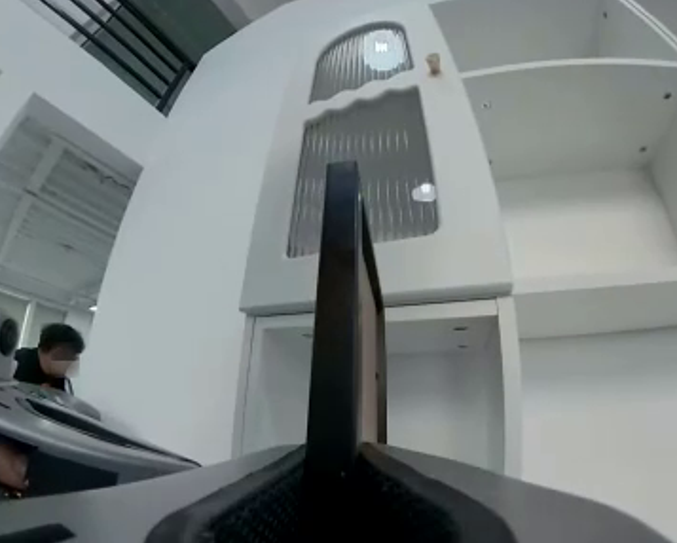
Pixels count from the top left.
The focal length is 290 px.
<question>Compare the depth of the spot at pixel [520, 192] and the spot at pixel [435, 251]. Which is farther?</question>
<answer>the spot at pixel [520, 192]</answer>
<question>between the spot at pixel [186, 449] and the spot at pixel [357, 118] which is further from camera</question>
<answer>the spot at pixel [186, 449]</answer>
<question>I'd like the distance from the camera to the spot at pixel [196, 355]. No need to be exact.</question>
<answer>around 74 centimetres</answer>
<question>how far away is the spot at pixel [359, 78] from the camera in this shot
No need to be exact.</question>
<answer>around 43 centimetres</answer>
<question>Q: distance between the spot at pixel [444, 213] and the spot at pixel [196, 355]? No need to be exact.</question>
<answer>around 75 centimetres</answer>
<question>how far away is the spot at pixel [444, 213] from the camera in this shot
No need to be exact.</question>
<answer>around 27 centimetres</answer>
<question>Estimate the distance that separates the spot at pixel [435, 251] and the spot at pixel [359, 78]. No need to be exact.</question>
<answer>around 35 centimetres</answer>
